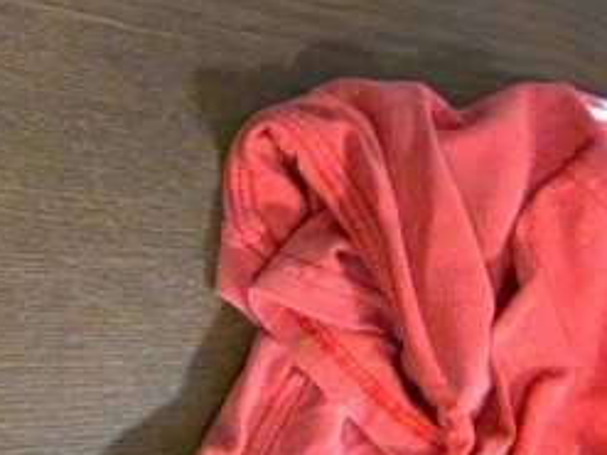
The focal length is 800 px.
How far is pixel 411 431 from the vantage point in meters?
0.25

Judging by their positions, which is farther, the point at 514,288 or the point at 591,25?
the point at 591,25

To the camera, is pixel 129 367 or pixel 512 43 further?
pixel 512 43

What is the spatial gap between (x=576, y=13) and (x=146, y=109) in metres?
0.19

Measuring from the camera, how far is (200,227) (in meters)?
0.25

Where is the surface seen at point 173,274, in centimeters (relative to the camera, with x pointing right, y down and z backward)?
(-4.1, 1.5, -24.6)

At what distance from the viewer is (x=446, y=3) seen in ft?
1.03

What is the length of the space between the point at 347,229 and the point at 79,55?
0.10 metres

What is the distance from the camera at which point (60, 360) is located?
0.22 m

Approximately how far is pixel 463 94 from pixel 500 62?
2.3 cm

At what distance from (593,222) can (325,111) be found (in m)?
0.10

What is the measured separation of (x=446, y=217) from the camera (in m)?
0.26

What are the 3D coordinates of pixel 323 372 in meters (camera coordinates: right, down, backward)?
(0.005, 0.044, -0.243)

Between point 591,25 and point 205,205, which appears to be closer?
point 205,205

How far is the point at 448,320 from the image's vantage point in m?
0.25

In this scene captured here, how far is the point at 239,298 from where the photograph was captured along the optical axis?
25.1 centimetres

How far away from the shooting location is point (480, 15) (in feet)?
1.05

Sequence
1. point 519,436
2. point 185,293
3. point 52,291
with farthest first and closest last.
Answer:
point 519,436, point 185,293, point 52,291

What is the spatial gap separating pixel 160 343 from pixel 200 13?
10.5 centimetres

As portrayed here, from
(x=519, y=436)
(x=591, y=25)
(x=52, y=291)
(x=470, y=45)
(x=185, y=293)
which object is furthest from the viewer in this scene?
(x=591, y=25)

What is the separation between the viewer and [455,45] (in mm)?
314

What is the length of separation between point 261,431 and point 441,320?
0.06 meters

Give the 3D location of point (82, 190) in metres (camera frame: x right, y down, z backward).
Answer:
(-0.066, -0.011, -0.232)
